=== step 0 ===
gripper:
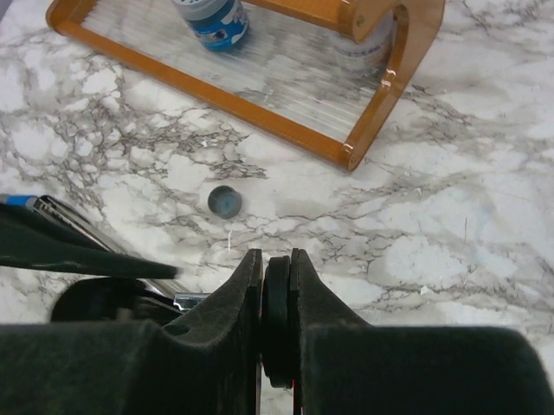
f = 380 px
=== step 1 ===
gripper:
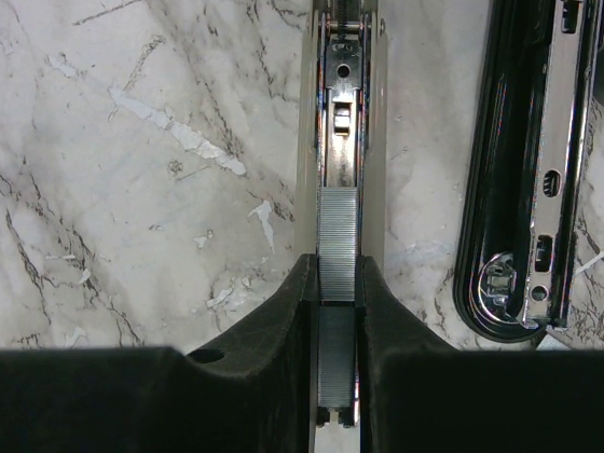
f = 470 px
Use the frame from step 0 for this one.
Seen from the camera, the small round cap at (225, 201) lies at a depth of 38.9cm.
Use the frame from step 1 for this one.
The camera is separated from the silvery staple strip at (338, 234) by 15.1cm.
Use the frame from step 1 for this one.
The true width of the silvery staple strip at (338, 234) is 1.3cm.
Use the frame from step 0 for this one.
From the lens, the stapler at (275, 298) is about 11.0cm away.
